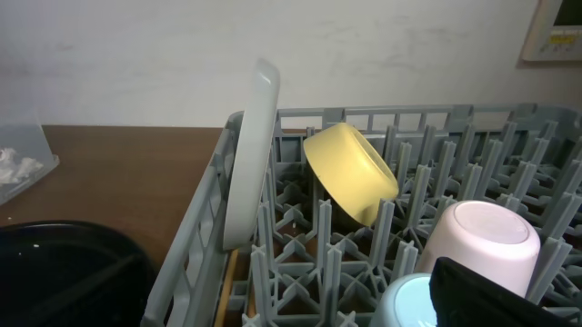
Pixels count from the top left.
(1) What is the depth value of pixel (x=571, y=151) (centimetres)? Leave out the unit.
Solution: 42.2
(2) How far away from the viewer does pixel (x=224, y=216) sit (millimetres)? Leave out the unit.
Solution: 304
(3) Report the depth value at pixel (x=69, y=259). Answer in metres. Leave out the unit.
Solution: 0.324
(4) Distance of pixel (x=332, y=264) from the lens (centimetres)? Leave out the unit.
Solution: 20.6
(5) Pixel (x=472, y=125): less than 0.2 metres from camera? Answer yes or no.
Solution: No.
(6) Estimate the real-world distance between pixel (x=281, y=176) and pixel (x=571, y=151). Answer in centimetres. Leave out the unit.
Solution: 42.1
